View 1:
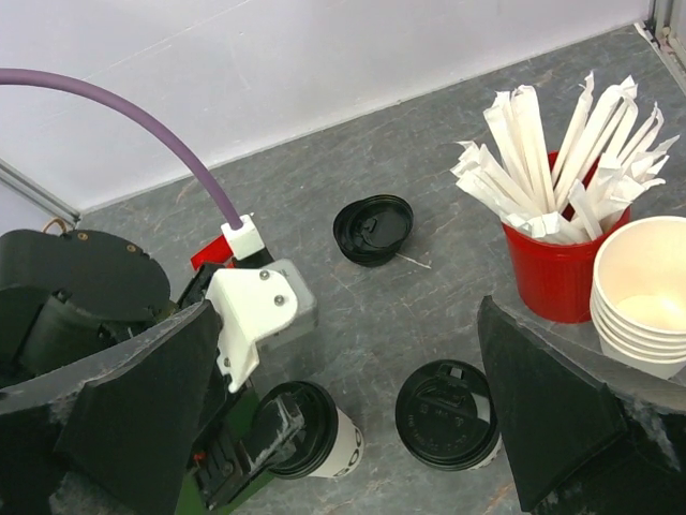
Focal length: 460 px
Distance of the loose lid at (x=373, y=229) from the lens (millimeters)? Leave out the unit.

609

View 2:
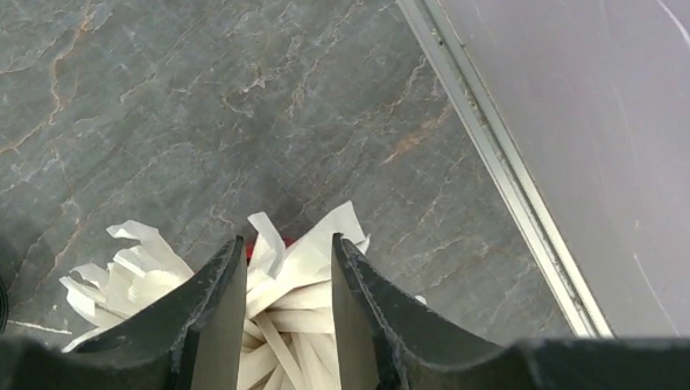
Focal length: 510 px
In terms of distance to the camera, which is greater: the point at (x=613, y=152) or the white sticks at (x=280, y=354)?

point at (x=613, y=152)

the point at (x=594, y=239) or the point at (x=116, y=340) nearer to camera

point at (x=116, y=340)

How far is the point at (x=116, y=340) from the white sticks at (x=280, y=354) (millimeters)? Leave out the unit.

203

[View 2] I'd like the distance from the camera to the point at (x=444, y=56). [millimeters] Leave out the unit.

410

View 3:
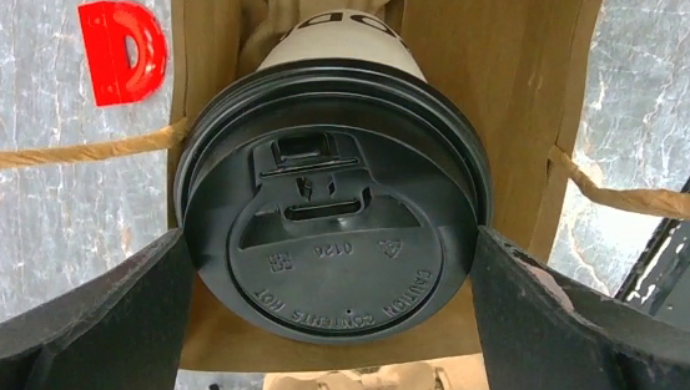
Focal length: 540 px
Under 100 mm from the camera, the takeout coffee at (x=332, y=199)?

No.

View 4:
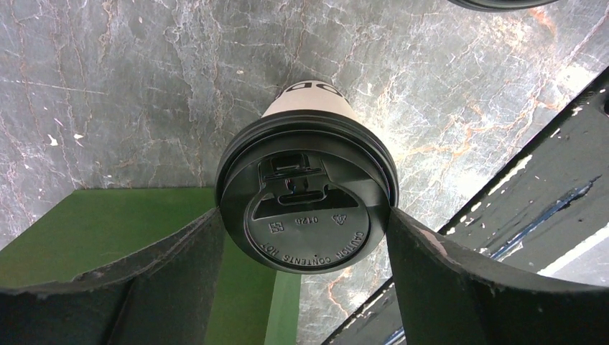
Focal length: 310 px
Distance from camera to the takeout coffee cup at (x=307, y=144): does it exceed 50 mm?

Yes.

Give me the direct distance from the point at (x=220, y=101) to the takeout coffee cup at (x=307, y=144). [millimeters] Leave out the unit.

145

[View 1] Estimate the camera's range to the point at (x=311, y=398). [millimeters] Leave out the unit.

432

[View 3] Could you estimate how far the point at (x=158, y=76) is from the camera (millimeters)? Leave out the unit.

497

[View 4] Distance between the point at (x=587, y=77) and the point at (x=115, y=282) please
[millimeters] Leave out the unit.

297

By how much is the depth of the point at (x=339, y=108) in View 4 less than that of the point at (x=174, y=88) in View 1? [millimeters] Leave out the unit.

638

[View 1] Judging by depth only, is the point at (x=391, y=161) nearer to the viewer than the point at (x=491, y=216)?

No.

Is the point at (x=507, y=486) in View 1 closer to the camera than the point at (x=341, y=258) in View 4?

No.

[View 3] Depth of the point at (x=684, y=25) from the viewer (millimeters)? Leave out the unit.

324

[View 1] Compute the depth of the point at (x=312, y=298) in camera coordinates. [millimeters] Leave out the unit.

266

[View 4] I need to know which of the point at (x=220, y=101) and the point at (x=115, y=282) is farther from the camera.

point at (x=220, y=101)

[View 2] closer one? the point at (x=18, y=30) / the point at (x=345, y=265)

point at (x=345, y=265)

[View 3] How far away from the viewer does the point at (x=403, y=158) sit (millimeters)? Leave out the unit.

126

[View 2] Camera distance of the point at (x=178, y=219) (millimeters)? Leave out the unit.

381

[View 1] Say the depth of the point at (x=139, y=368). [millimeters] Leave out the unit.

96

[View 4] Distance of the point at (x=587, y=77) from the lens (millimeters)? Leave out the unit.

218

